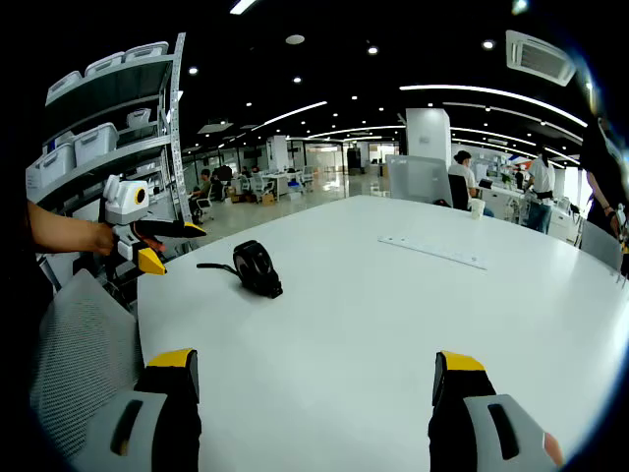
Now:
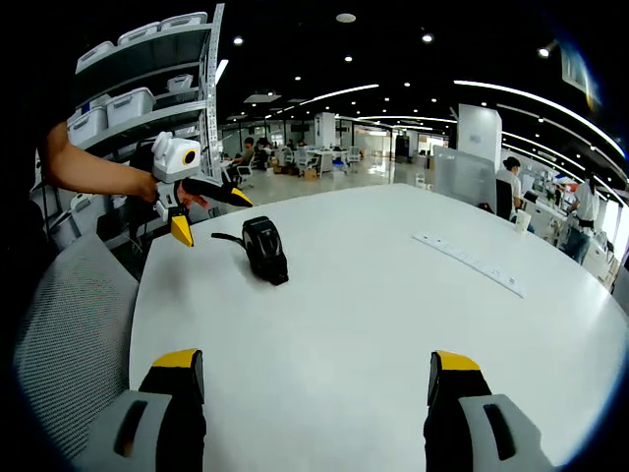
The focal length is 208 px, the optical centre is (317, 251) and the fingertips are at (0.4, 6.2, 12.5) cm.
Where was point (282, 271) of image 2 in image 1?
[275, 285]
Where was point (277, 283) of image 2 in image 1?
[273, 297]
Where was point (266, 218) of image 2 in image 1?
[255, 241]
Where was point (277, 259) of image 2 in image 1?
[270, 275]
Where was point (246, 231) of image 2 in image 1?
[239, 255]
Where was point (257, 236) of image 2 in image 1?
[251, 258]
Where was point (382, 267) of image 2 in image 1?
[360, 269]
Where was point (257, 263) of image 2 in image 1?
[253, 281]
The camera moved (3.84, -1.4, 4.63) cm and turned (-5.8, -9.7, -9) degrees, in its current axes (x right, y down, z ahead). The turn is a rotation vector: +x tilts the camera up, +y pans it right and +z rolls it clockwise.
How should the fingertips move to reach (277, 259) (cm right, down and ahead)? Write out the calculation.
In image 1: (270, 275)
Lens distortion: small
Without the rotation = (270, 275) rotated by (5.8, 9.7, 9) degrees = (305, 249)
Shift in x = 305 - 277 = 28 px
Pixels from centre = 305 - 317 = -12 px
Depth = (focal length * move right - pixels from centre * move ahead) / shift = (208 * 3.84 - (-12) * 4.63) / 28 = (798.72 - (-55.56)) / 28 = 854.28 / 28 = 30.5 cm
Right of the camera = (x - centre x) * depth / focal length = (277 - 317) * 30.5 / 208 = -5.9 cm
Down from the camera = (y - centre y) * depth / focal length = (259 - 251) * 30.5 / 208 = 1.2 cm
From the fingertips = (right, down, depth) - fingertips = (-5.9, 1.2, 30.5) - (0.4, 6.2, 12.5) = (-6.3, -5.0, 18.0) cm
Would the fingertips close on that exact spot? no
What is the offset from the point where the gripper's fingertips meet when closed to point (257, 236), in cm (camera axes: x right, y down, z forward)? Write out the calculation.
In image 1: (251, 258)
Lens distortion: small
Without the rotation = (251, 258) rotated by (5.8, 9.7, 9) degrees = (289, 230)
Shift in x = 289 - 257 = 32 px
Pixels from centre = 289 - 317 = -28 px
Depth = (focal length * move right - pixels from centre * move ahead) / shift = (208 * 3.84 - (-28) * 4.63) / 32 = (798.72 - (-129.64)) / 32 = 928.36 / 32 = 29.0 cm
Right of the camera ~ -8.6 cm
Down from the camera ~ -2.2 cm
From the fingertips = (right, down, depth) - fingertips = (-8.6, -2.2, 29.0) - (0.4, 6.2, 12.5) = (-9.0, -8.4, 16.5) cm
Would the fingertips close on that exact spot? no
